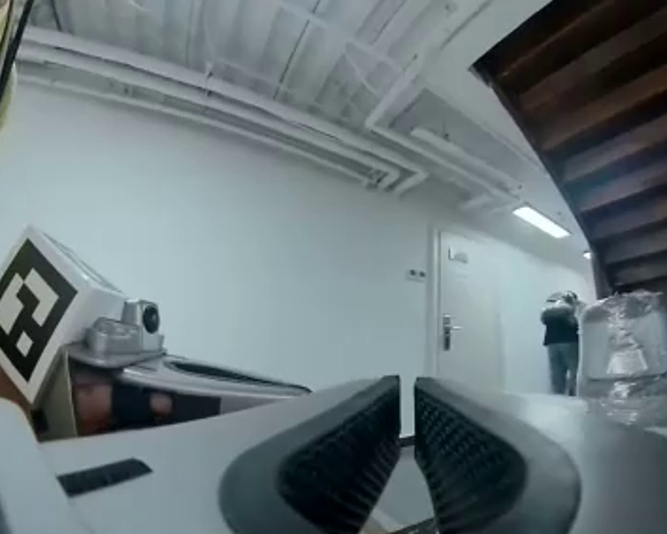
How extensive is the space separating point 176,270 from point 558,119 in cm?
266.3

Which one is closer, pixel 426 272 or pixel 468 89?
pixel 468 89

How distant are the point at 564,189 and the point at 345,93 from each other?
5.800 ft

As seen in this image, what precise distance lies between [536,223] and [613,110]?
82.11 inches

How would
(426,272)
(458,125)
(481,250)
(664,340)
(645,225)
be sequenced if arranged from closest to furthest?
(664,340)
(645,225)
(458,125)
(426,272)
(481,250)

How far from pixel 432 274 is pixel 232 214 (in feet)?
5.95

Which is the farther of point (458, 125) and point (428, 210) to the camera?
point (428, 210)

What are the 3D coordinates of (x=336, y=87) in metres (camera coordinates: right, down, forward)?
(-0.030, -1.342, 1.944)

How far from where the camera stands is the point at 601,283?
5.592 feet

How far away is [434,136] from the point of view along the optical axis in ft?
6.08

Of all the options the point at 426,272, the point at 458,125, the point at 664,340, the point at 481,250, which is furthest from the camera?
the point at 481,250

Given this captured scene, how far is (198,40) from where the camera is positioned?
64.83 inches

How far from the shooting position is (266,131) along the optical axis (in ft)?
7.10

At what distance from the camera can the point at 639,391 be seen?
2.677 feet

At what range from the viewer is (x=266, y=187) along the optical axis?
2.21 m

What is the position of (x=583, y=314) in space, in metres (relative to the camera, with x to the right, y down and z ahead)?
(1.334, 0.289, 1.169)

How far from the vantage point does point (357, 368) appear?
216.6 cm

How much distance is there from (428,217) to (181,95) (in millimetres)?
2370

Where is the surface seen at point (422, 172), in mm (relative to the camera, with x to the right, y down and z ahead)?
(727, -793, 2214)

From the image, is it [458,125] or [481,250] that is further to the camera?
[481,250]

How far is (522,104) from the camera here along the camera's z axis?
1346 millimetres

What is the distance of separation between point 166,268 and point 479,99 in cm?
231.2

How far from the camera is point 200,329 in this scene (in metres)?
1.85
